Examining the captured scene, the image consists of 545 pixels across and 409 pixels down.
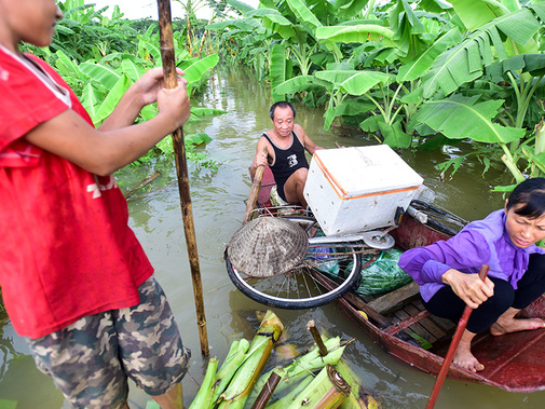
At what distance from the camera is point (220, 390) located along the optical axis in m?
1.92

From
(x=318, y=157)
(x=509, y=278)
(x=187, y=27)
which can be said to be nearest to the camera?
(x=509, y=278)

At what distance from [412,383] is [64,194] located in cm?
244

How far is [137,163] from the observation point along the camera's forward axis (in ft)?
19.4

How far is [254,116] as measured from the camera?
9.33m

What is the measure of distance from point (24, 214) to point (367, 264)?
8.13 feet

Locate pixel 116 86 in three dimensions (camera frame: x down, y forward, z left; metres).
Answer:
(-1.48, 4.22, 1.94)

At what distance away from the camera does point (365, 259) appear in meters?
2.93

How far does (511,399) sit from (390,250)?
136 cm

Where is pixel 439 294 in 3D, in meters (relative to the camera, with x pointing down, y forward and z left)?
(0.59, 2.10, -1.11)

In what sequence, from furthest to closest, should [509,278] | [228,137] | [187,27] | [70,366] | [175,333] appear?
[187,27]
[228,137]
[509,278]
[175,333]
[70,366]

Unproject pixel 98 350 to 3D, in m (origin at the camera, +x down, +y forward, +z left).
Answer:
(0.57, 1.35, 0.67)

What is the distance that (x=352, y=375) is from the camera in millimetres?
2076

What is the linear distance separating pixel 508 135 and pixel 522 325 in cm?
174

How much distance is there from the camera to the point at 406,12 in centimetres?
350

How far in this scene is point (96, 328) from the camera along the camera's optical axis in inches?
52.5

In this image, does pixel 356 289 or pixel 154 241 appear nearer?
pixel 356 289

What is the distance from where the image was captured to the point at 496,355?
86.6 inches

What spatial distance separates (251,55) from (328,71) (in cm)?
1320

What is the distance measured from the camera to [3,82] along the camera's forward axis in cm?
87

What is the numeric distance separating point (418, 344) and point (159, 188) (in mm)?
4236

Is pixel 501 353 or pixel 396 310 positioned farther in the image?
pixel 396 310

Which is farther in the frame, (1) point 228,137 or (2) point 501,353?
(1) point 228,137
